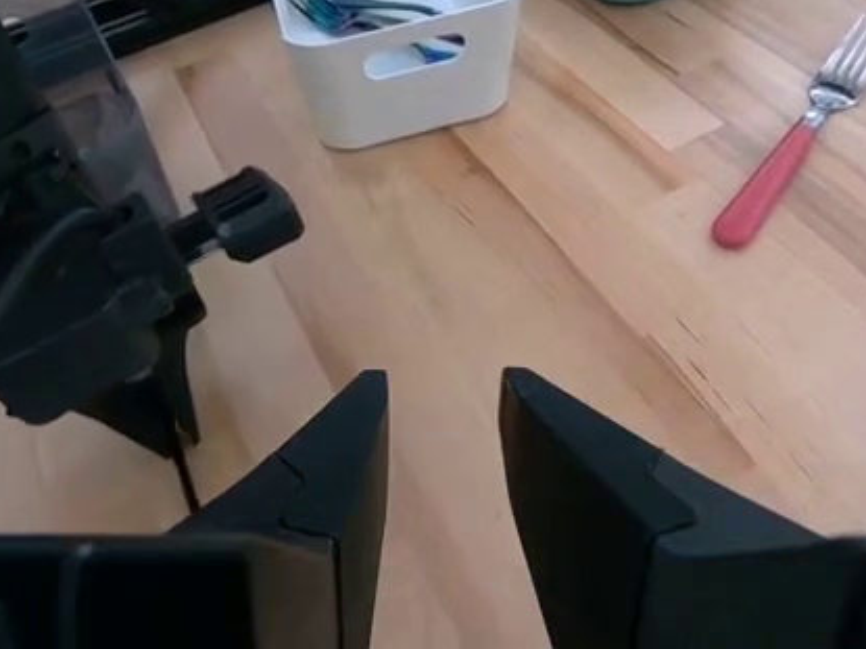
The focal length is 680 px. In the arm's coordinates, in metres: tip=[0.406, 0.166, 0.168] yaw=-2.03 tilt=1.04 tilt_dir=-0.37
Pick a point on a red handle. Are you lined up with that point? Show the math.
Red handle: pixel (741, 220)
Going straight down, the gripper lands at: (491, 630)
Error right in the picture ≈ 0.145 m
Error up in the picture ≈ 0.185 m
Picture right, in the arm's axes = (cos(yaw), sin(yaw)) = (cos(-2.03), sin(-2.03)) = (-0.443, -0.896)
Picture up, in the arm's axes = (-sin(yaw), cos(yaw)) = (0.896, -0.443)
Move = error right × picture right + error up × picture up = 0.145 × (-0.443, -0.896) + 0.185 × (0.896, -0.443) = (0.102, -0.212) m
New position = tip + move = (0.406, 0.166) + (0.102, -0.212) = (0.508, -0.046) m
Length of the move = √(0.102² + (-0.212)²) = 0.235 m
Lined up (within 0.02 m)? 0.235 ≥ 0.02, so no
